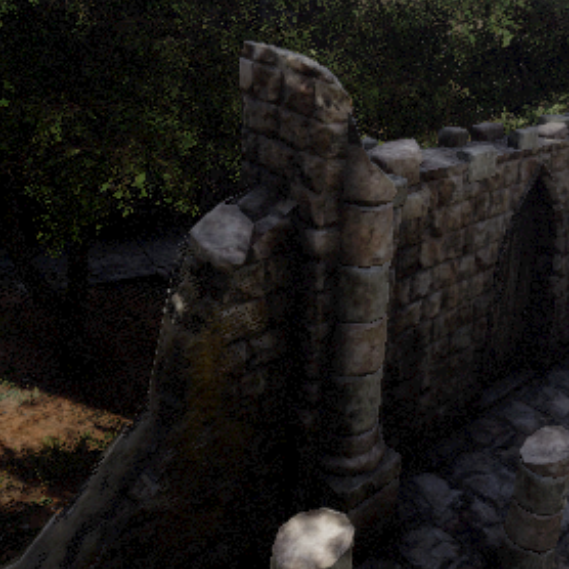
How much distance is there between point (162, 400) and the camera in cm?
715

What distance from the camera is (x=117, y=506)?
270 inches

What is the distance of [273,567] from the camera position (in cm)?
445

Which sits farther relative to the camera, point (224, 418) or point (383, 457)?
point (383, 457)

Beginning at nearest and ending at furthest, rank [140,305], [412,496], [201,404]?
[201,404]
[412,496]
[140,305]

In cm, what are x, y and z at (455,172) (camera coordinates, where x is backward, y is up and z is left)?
(-815, 146, -224)

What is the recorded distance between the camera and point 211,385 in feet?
21.9

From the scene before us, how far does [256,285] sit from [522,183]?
5045 mm

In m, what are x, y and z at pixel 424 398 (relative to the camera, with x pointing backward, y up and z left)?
(-9.66, -1.63, -2.11)

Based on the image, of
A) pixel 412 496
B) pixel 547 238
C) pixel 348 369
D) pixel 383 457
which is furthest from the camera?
pixel 547 238

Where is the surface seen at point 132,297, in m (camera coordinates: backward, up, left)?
(-17.59, -0.23, 3.73)

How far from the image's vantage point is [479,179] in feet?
27.9

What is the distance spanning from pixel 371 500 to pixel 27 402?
7662 millimetres

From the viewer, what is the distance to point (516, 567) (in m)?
7.43

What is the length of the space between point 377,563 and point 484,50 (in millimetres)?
10911

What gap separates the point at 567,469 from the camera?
677cm

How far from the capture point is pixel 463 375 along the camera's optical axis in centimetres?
1017

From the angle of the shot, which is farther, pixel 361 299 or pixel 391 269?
pixel 391 269

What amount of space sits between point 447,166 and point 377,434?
3.38 meters

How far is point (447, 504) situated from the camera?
9225mm

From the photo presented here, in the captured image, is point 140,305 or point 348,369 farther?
point 140,305

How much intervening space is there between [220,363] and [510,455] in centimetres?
565

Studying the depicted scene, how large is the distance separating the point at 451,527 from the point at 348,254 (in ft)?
14.5
